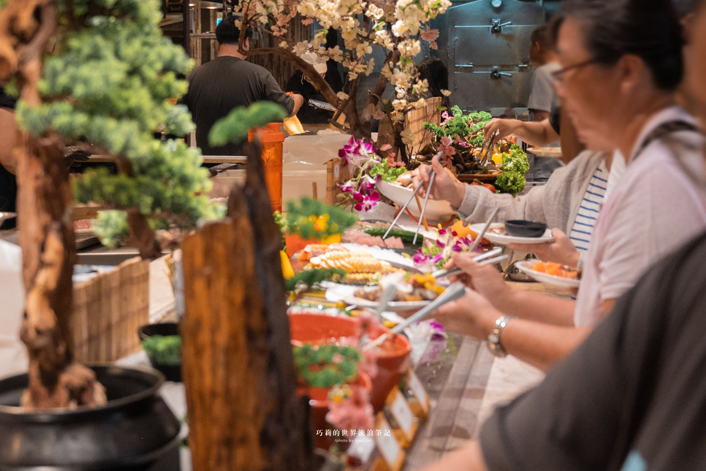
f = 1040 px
the orange plastic container near (271, 159) longest visible dimension (m): 0.25
front-most of the white plate near (390, 306), the plate of food near (350, 262): white plate
camera depth of the silver serving tongs near (422, 313) (m): 1.83
